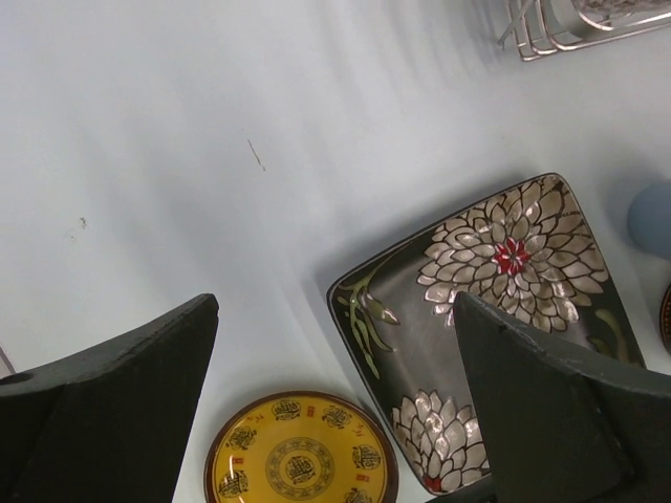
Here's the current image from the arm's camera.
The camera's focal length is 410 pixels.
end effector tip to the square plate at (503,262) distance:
20.4 centimeters
